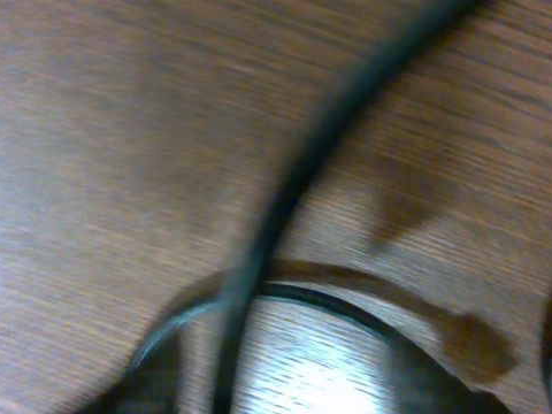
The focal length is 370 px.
Check whether the distance from the camera to the surface at column 400, row 108 exceeds 300 mm. Answer: no
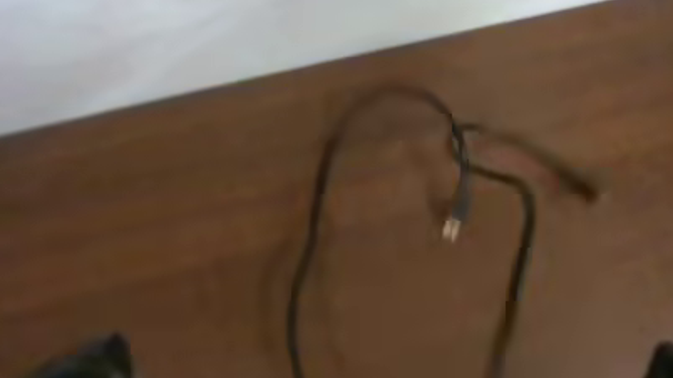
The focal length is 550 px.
Check whether the distance from the camera to the surface at column 196, row 107 exceeds 1000 mm. Answer: no
